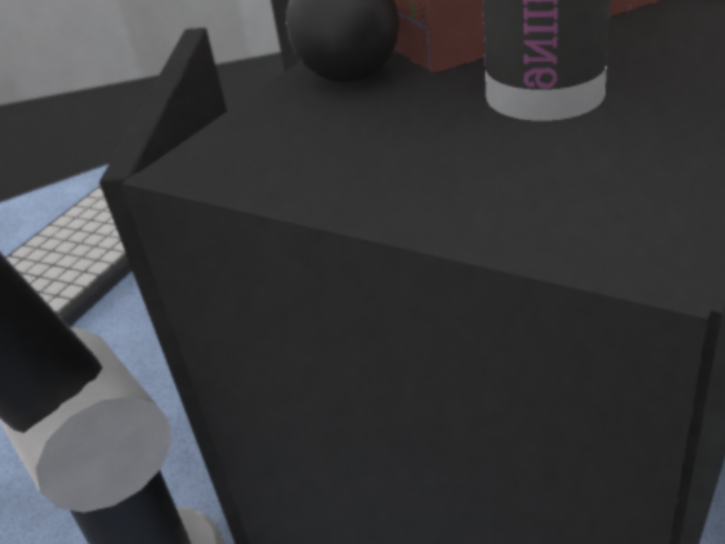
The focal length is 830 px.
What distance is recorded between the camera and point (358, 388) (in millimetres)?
370

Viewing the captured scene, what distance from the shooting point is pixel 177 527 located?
0.482 meters

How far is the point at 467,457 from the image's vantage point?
1.176 ft

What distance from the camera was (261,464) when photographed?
458 mm

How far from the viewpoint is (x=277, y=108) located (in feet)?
1.374

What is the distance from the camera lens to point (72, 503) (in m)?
0.406

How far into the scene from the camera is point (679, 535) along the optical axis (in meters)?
0.324

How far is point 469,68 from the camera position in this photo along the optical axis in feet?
1.416

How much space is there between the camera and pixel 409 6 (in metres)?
0.428

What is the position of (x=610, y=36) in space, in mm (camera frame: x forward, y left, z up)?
(445, -135, 128)
